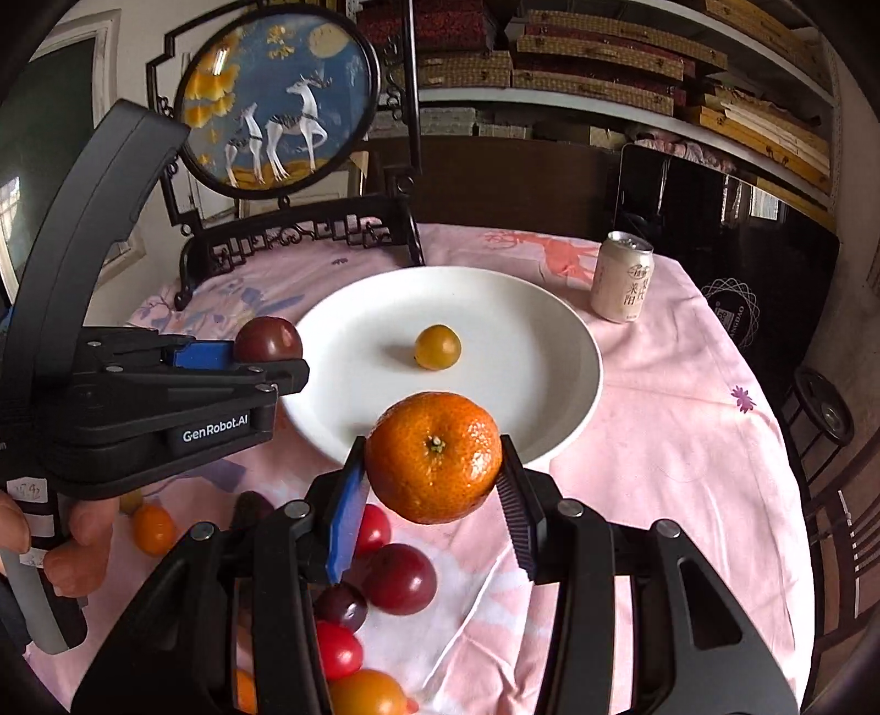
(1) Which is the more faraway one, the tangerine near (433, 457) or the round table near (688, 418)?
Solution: the round table
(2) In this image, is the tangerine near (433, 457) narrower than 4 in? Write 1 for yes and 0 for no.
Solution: 1
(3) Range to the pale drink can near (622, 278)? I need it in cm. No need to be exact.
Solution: roughly 31 cm
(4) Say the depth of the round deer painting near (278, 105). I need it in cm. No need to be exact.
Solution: roughly 33 cm
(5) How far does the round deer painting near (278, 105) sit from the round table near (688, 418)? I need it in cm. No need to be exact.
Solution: roughly 59 cm
